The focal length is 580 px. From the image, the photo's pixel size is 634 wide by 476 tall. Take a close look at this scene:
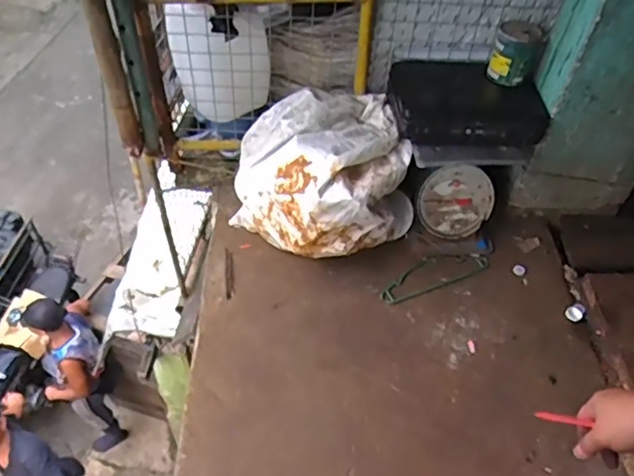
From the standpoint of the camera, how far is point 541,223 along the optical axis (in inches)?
69.53

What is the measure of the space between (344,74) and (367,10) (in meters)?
0.34

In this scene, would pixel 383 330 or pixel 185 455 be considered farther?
pixel 383 330

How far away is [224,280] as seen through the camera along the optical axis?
1.59 meters

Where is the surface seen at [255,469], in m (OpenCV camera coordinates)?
(-0.134, 0.503, 1.252)

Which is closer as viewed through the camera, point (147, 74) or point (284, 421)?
point (284, 421)

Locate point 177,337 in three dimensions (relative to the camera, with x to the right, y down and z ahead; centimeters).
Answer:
(-58.5, 41.7, 241.0)

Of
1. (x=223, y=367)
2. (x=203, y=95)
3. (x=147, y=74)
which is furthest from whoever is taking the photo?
(x=203, y=95)

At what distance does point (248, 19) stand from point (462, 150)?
2.241 ft

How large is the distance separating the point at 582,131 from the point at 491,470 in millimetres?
894

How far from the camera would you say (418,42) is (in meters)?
1.66

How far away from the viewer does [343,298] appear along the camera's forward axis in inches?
60.93

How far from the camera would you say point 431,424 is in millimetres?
1348

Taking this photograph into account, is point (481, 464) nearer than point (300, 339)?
Yes

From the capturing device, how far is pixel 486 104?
5.107 ft

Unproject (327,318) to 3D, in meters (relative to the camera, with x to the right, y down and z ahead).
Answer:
(0.026, 0.211, 1.501)

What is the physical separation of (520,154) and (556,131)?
4.38 inches

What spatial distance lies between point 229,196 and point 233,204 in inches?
1.28

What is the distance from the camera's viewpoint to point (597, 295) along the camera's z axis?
5.180 feet

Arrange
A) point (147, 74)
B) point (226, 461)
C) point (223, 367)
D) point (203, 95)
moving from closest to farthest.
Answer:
point (226, 461) → point (223, 367) → point (147, 74) → point (203, 95)

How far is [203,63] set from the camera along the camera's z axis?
1.66 m

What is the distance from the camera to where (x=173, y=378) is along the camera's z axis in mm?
2725

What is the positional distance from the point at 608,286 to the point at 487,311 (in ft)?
1.18
